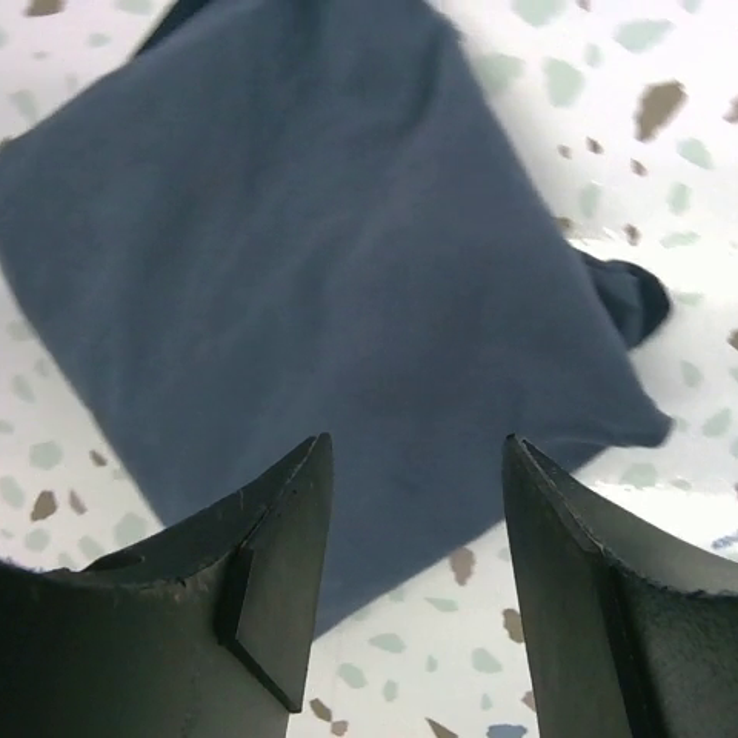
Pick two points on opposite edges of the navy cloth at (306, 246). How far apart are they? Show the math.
Actual span ≈ 23.5 cm
Edges: (166, 35), (492, 525)
Span in pixels = √((492 − 166)² + (525 − 35)²) = 589 px
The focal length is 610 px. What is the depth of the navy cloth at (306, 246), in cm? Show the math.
Depth = focal length × actual span ÷ span in pixels = 610 × 23.5 ÷ 589 = 24.3 cm
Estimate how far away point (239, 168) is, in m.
0.256
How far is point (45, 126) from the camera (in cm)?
23.8
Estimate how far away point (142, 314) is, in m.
0.262
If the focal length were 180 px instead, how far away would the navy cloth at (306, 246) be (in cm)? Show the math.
Depth = focal length × actual span ÷ span in pixels = 180 × 23.5 ÷ 589 = 7.2 cm
